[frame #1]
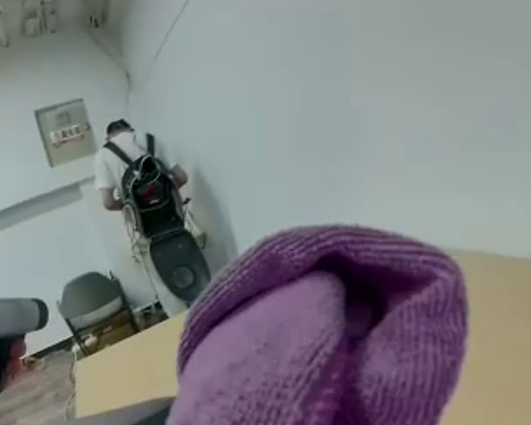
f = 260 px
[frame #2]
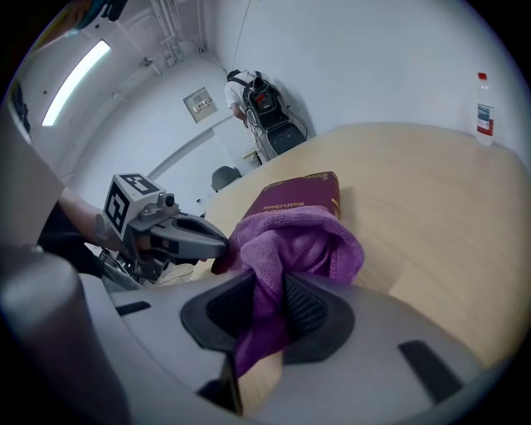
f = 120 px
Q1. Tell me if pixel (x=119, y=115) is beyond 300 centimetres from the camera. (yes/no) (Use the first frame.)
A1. no

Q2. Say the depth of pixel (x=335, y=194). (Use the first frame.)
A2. Close to 101.9 centimetres.

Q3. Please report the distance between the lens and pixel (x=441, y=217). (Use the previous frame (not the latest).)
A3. Roughly 73.1 centimetres from the viewpoint.

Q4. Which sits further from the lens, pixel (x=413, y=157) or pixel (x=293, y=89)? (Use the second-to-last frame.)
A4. Farther: pixel (x=293, y=89)

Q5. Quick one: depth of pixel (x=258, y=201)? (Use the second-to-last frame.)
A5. Estimated at 139.5 centimetres.

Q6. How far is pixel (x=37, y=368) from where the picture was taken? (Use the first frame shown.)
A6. The depth is 153.5 centimetres.

